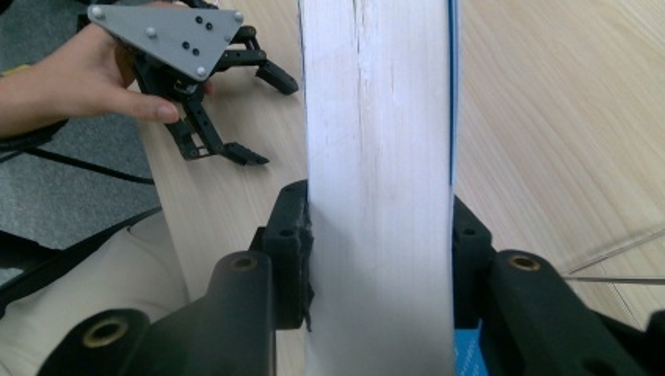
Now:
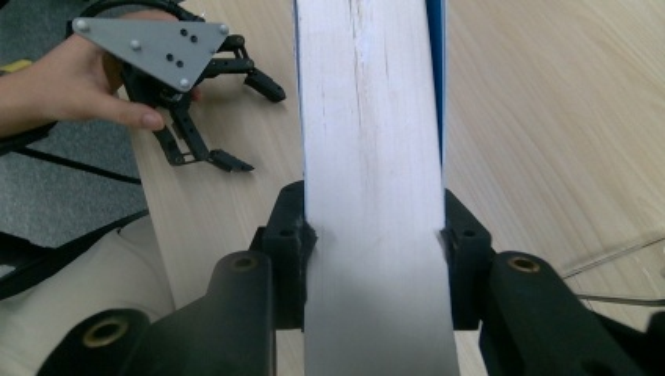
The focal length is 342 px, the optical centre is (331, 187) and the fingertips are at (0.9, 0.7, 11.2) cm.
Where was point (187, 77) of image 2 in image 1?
[203, 65]
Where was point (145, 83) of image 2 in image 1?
[158, 75]
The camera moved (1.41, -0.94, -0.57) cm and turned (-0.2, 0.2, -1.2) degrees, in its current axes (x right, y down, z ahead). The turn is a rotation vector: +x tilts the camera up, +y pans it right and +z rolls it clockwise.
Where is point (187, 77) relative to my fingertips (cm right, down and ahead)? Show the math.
Same point in image 1: (203, 65)
Lens distortion: small
Corrected for the turn = (203, 65) rotated by (0.2, -0.2, 1.2) degrees = (204, 61)
Disparity in x = 204 - 187 = 17 px
Pixels from centre = 204 - 331 = -127 px
Depth = (focal length · move right - pixels from centre · move ahead) / disparity = (342 · 1.41 - (-127) · (-0.57)) / 17 = (482.22 - 72.39) / 17 = 409.83 / 17 = 24.1 cm
Right of the camera ≈ -10.3 cm
Down from the camera ≈ -7.8 cm
Offset = (right, down, depth) - fingertips = (-10.3, -7.8, 24.1) - (0.9, 0.7, 11.2) = (-11.2, -8.5, 12.9) cm
Between the fingers? no
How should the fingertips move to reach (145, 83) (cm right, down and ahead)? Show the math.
Same point in image 1: (158, 75)
Lens distortion: small
Corrected for the turn = (158, 75) rotated by (0.2, -0.2, 1.2) degrees = (159, 70)
Disparity in x = 159 - 145 = 14 px
Pixels from centre = 159 - 331 = -172 px
Depth = (focal length · move right - pixels from centre · move ahead) / disparity = (342 · 1.41 - (-172) · (-0.57)) / 14 = (482.22 - 98.04) / 14 = 384.18 / 14 = 27.4 cm
Right of the camera ≈ -15.1 cm
Down from the camera ≈ -8.4 cm
Offset = (right, down, depth) - fingertips = (-15.1, -8.4, 27.4) - (0.9, 0.7, 11.2) = (-16.0, -9.1, 16.2) cm
Between the fingers? no
